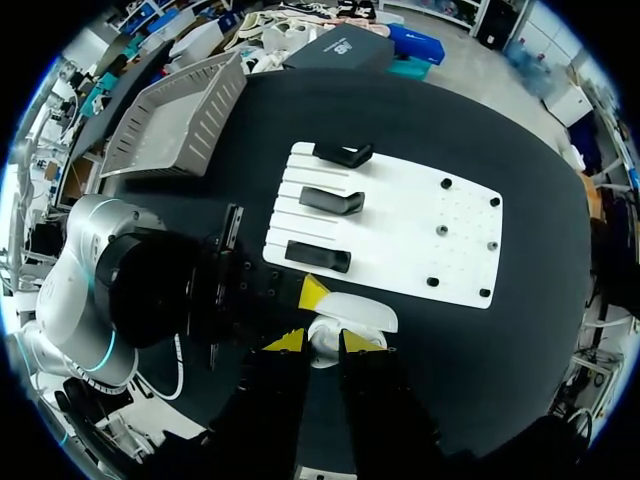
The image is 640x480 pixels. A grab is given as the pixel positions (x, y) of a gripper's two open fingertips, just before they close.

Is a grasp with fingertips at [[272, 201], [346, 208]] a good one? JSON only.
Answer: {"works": false, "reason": "finger_hits_object"}

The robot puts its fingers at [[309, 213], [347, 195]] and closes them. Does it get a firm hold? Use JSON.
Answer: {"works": false, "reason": "finger_hits_object"}

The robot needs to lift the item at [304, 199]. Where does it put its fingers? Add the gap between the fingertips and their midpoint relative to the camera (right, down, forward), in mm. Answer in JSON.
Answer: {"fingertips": [[328, 223], [336, 187]], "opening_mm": 43, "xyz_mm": [9, -51, 232]}

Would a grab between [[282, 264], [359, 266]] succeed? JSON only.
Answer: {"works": true}

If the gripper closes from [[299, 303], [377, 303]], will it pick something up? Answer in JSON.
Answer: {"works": false, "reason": "misses"}

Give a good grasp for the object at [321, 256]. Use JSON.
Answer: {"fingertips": [[316, 275], [324, 237]]}

